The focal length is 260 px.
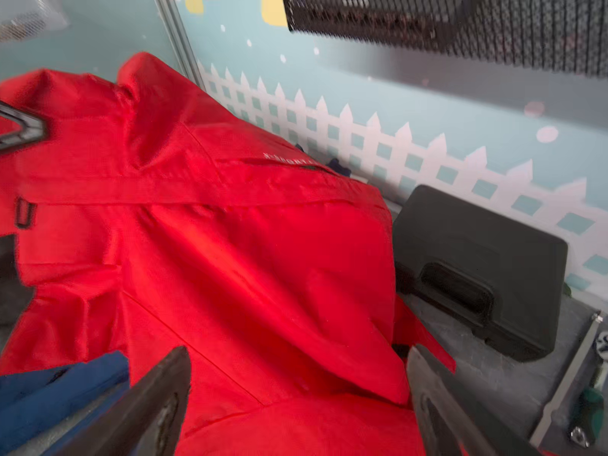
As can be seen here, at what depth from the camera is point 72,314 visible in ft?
0.753

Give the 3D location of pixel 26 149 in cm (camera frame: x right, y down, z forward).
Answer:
(-22.7, -6.0, 20.2)

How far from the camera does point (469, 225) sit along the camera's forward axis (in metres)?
0.426

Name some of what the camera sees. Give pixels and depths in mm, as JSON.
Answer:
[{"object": "black case", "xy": [481, 268], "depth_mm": 380}, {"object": "ratchet", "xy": [598, 379], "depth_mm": 338}]

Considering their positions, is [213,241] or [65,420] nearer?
[213,241]

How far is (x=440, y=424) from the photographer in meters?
0.083

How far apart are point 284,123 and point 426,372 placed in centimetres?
64.4

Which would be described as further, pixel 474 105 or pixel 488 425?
pixel 474 105

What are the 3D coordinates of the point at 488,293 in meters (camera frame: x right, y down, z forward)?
(0.257, 0.084, 0.362)

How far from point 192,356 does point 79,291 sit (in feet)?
0.409

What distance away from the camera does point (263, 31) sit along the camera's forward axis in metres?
0.515

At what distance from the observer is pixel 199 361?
0.198 meters

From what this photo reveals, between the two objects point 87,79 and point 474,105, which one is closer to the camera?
point 87,79

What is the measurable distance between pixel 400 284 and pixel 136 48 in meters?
0.777

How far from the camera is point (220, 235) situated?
0.747 feet

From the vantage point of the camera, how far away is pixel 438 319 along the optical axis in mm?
402

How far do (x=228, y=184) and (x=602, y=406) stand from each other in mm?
500

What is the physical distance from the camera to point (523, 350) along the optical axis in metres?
0.336
